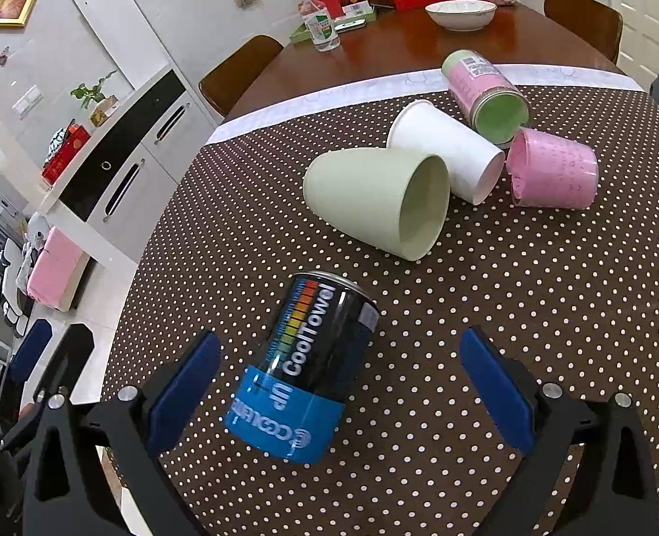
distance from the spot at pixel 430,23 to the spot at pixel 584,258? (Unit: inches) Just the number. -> 27.8
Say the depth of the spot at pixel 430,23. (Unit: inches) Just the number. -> 20.4
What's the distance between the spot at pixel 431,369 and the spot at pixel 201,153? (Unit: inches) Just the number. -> 20.8
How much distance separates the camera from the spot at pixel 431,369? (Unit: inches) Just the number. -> 7.3
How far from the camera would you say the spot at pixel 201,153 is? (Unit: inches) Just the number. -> 19.5
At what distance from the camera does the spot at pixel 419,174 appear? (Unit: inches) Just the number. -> 8.3
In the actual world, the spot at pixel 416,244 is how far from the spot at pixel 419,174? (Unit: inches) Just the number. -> 2.2
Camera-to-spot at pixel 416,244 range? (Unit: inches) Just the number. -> 8.9
